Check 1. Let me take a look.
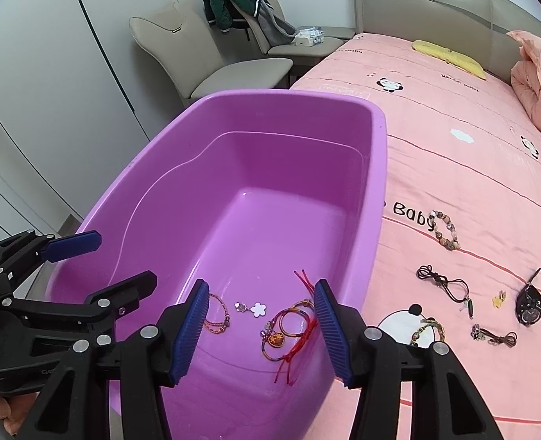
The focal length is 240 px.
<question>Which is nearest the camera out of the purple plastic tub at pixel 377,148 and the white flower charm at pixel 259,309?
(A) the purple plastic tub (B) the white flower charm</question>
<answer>A</answer>
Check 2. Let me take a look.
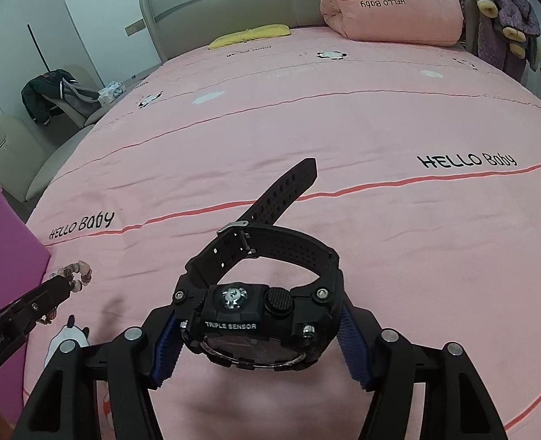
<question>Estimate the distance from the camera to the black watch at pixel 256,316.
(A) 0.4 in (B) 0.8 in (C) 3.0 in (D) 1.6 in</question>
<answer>C</answer>
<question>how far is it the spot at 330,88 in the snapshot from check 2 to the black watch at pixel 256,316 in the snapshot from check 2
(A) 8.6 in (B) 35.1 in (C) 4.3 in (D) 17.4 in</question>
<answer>D</answer>
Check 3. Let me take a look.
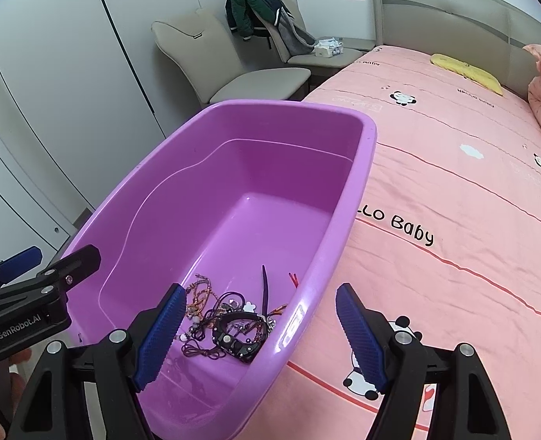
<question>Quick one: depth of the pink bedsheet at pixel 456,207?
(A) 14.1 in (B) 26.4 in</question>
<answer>A</answer>
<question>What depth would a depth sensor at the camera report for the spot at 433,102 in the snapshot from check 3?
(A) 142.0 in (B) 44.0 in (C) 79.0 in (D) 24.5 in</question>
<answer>D</answer>
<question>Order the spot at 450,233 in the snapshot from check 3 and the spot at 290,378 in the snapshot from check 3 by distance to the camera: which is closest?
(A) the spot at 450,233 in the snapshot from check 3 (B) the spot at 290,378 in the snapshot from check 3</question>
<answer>B</answer>
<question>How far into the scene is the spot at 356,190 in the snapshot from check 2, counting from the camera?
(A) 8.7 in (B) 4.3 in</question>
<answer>A</answer>
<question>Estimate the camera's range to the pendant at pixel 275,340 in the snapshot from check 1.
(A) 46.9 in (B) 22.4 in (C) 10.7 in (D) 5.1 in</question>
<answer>C</answer>
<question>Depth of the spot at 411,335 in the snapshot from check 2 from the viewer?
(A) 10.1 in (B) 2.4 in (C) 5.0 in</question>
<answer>C</answer>
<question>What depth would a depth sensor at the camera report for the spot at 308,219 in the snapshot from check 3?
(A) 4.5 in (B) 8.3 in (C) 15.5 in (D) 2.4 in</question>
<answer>C</answer>
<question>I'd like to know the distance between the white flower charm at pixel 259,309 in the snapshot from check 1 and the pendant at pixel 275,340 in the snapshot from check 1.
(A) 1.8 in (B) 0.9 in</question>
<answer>A</answer>
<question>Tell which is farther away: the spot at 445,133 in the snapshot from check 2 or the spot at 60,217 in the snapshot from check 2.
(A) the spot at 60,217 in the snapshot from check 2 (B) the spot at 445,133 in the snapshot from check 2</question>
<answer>A</answer>
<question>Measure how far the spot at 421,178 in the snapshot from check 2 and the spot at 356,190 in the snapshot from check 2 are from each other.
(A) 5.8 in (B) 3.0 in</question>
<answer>B</answer>
